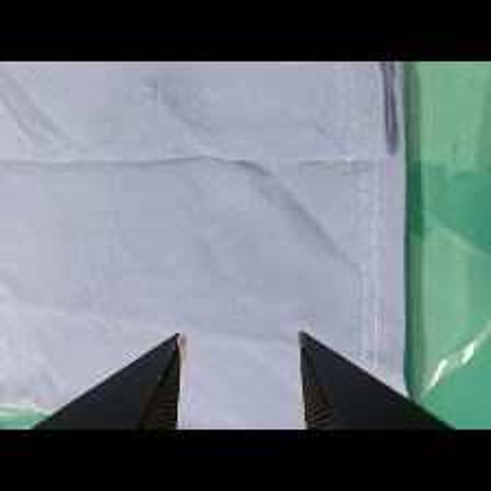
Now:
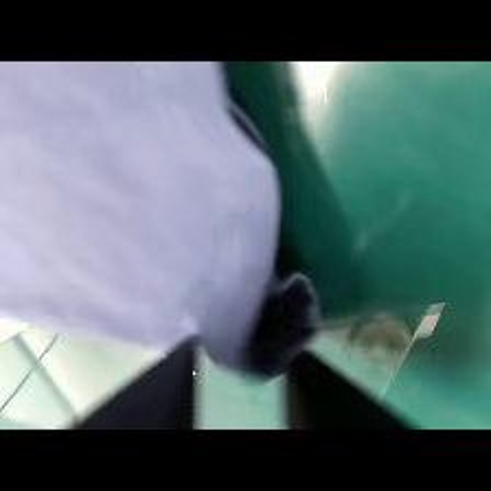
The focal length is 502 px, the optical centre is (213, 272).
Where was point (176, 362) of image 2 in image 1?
on the gripper
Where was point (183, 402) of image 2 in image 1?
on the gripper
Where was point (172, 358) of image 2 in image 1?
on the gripper
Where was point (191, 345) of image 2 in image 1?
on the gripper
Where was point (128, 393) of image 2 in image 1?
on the gripper
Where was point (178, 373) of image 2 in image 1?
on the gripper
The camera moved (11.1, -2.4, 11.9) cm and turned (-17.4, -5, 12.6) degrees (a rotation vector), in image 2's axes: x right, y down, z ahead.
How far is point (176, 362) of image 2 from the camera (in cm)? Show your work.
Match in image 1: it moves with the camera, so can't triangulate
Estimated depth ~ 14.1 cm
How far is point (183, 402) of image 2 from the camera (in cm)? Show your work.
Match in image 1: it moves with the camera, so can't triangulate
Estimated depth ~ 12.6 cm
